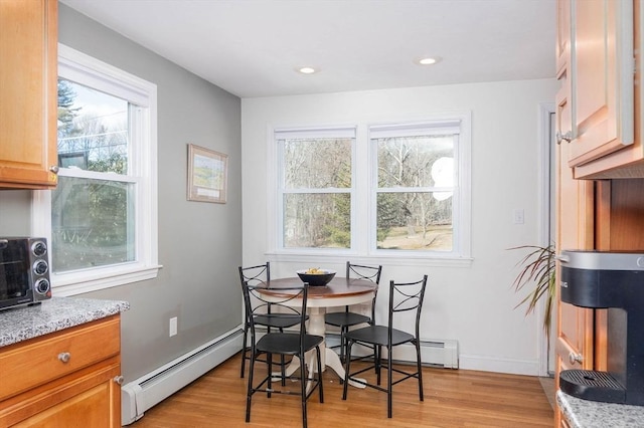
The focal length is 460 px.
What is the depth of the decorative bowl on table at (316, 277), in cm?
331.6
